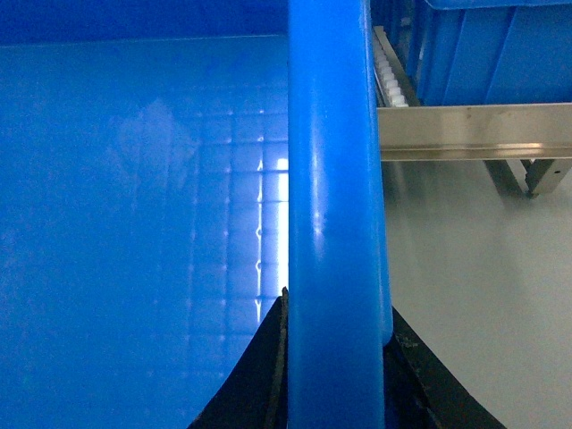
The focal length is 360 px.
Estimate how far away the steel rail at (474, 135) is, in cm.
65.2
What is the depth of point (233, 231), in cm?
23.2
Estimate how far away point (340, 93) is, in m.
0.074
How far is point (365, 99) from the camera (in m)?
0.074
